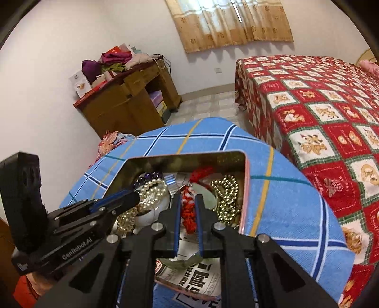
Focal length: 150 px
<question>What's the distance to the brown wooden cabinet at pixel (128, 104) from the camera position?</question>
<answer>1006 millimeters.</answer>
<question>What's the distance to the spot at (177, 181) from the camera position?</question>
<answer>217 millimeters.</answer>
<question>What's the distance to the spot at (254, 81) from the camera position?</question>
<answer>474 millimeters.</answer>
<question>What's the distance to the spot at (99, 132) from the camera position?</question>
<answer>1271 millimeters.</answer>
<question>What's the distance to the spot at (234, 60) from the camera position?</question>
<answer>1503 millimeters.</answer>
